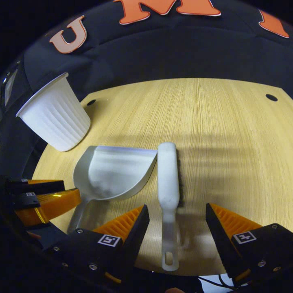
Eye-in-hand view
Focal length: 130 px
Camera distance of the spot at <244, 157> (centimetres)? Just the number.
20.4

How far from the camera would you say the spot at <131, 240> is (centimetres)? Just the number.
7.5

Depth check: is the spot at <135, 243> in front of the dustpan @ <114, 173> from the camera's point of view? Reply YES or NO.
YES

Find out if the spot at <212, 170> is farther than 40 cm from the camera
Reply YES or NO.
NO

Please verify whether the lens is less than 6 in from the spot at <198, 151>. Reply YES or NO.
NO

